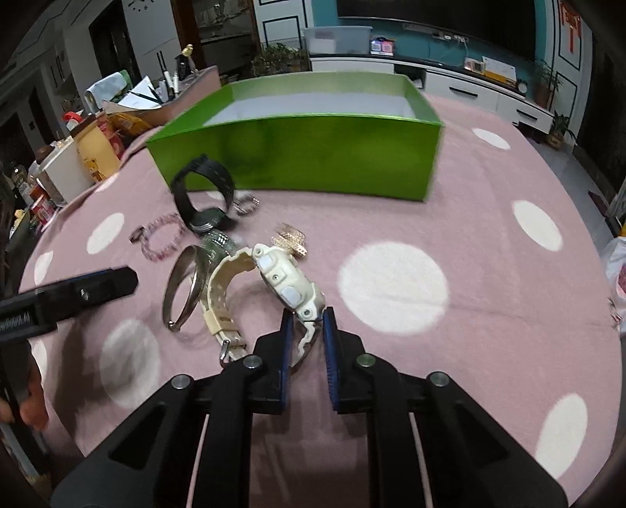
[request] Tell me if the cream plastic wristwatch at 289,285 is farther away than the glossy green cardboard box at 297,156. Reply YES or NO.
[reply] NO
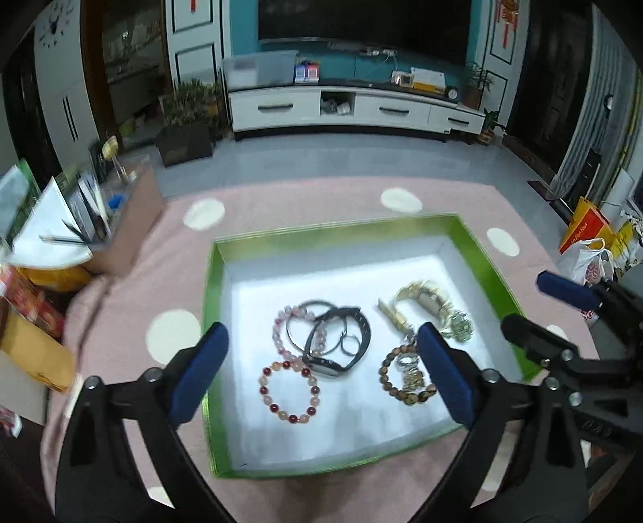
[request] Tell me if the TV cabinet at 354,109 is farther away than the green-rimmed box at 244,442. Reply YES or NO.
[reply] YES
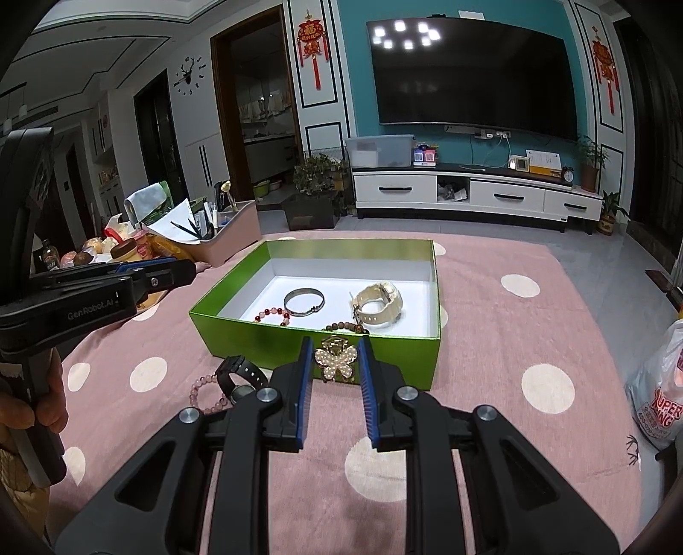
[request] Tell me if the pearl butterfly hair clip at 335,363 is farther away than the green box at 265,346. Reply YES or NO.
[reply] NO
